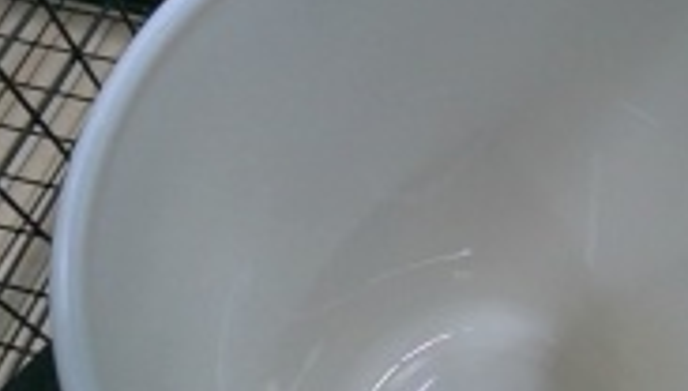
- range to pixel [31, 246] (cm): 20
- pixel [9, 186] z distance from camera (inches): 8
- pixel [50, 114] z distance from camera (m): 0.22
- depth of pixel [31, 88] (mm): 227
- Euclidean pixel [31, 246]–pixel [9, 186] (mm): 20
